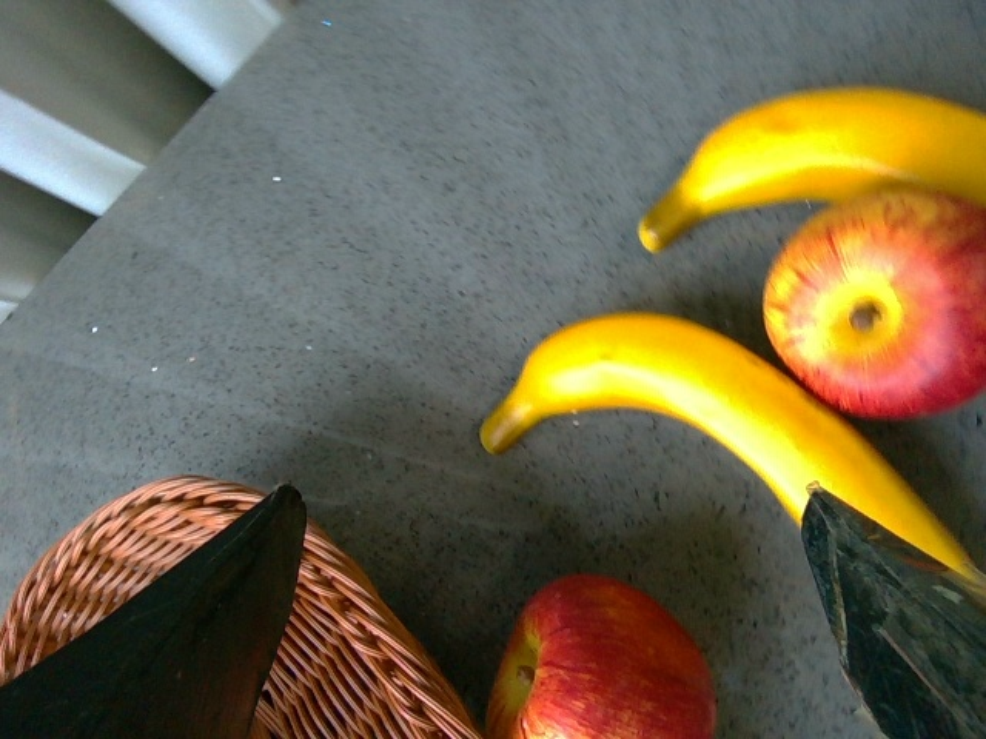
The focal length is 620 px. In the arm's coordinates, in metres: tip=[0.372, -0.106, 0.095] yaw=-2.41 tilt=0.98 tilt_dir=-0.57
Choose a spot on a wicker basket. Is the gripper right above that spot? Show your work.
Wicker basket: at (140, 562)
Where the gripper would land: (656, 587)
Error right in the picture ≈ -0.230 m
Error up in the picture ≈ 0.010 m
Picture right, in the arm's axes = (cos(yaw), sin(yaw)) = (cos(-2.41), sin(-2.41)) = (-0.744, -0.668)
Picture up, in the arm's axes = (-sin(yaw), cos(yaw)) = (0.668, -0.744)
Move = error right × picture right + error up × picture up = -0.230 × (-0.744, -0.668) + 0.010 × (0.668, -0.744) = (0.178, 0.146) m
Goal = tip + move = (0.372, -0.106) + (0.178, 0.146) = (0.550, 0.040) m
Length of the move = √(0.178² + 0.146²) = 0.230 m
Lined up (within 0.02 m)? 0.230 ≥ 0.02, so no
